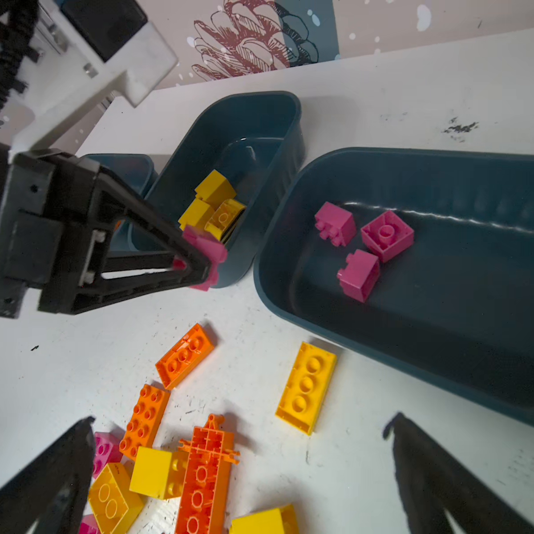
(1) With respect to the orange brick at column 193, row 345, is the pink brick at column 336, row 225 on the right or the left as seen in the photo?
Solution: right
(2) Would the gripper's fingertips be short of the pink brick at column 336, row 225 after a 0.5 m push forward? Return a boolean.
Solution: false
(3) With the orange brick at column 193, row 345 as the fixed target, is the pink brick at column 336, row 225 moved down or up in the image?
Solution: down
